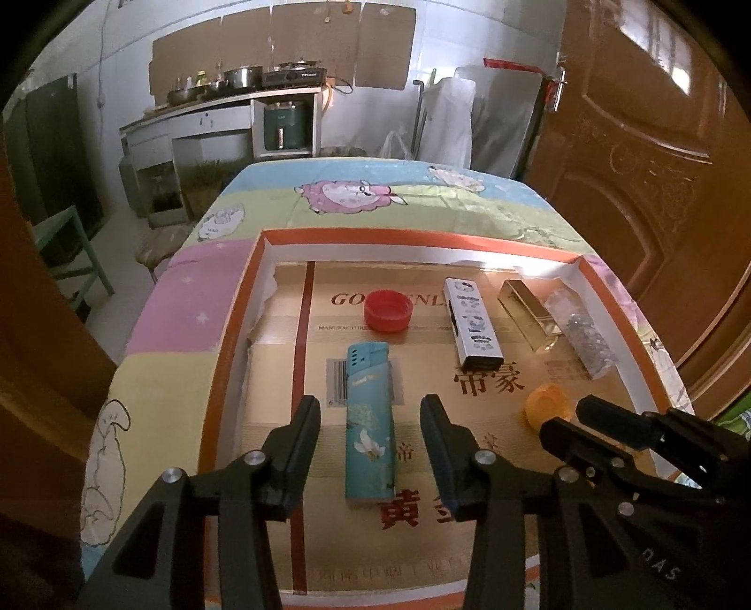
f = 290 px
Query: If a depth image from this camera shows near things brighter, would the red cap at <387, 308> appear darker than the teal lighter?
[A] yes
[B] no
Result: [A] yes
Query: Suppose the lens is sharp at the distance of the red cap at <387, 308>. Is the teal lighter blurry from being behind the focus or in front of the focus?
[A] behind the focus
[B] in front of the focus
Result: [B] in front of the focus
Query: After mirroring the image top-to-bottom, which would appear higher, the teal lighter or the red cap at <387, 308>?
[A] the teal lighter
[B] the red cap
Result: [A] the teal lighter
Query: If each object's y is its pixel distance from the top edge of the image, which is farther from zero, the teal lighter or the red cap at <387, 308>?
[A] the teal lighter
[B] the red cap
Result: [A] the teal lighter
